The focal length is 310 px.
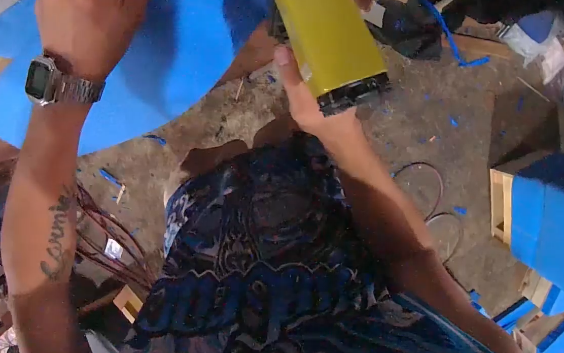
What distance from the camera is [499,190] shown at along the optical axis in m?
1.31

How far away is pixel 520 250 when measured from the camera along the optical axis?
1.21 m

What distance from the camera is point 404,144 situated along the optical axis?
1.31 metres

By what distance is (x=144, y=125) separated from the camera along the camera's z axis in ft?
1.16

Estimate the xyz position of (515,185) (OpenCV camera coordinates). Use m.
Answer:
(1.094, 0.073, 1.158)

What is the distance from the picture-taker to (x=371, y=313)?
24.2 cm

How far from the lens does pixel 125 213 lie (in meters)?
1.30

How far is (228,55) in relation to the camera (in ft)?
1.11

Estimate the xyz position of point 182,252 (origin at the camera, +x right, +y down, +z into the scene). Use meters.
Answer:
(-0.104, 0.081, 0.309)

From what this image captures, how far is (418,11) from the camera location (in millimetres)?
1099

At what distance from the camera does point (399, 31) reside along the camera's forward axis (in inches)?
45.44

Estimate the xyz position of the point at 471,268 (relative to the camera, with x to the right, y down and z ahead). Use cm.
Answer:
(110.8, 56.7, 153.1)
